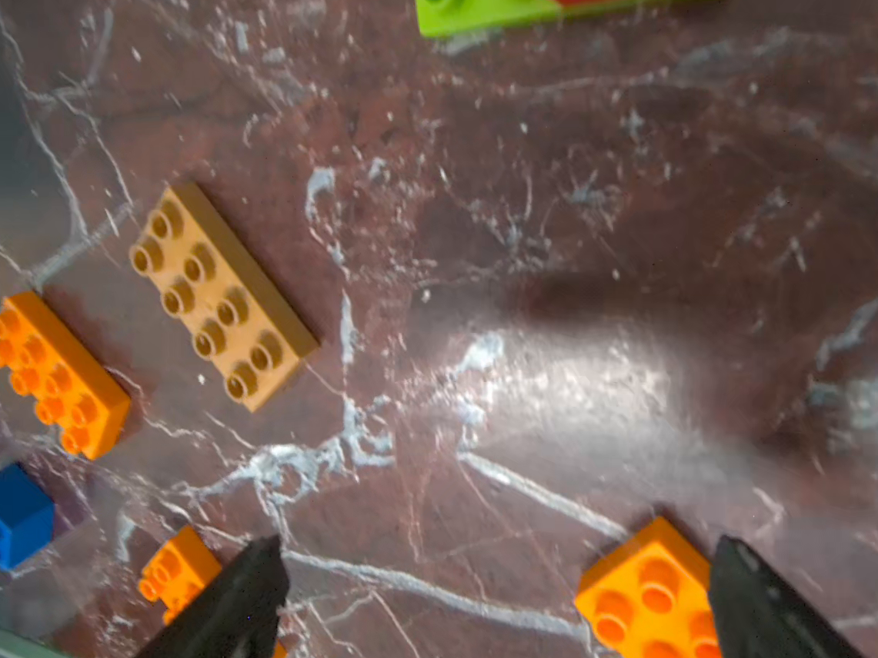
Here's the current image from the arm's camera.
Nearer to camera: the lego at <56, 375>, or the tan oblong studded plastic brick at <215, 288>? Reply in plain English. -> Of the lego at <56, 375> and the tan oblong studded plastic brick at <215, 288>, the one in front from the camera's view is the tan oblong studded plastic brick.
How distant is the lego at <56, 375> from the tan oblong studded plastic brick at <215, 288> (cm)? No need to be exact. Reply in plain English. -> distance from the tan oblong studded plastic brick at <215, 288> to the lego at <56, 375> is roughly 10 centimeters
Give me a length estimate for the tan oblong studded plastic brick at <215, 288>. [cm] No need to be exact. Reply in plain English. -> Measured end to end, the tan oblong studded plastic brick at <215, 288> is approximately 6 centimeters.
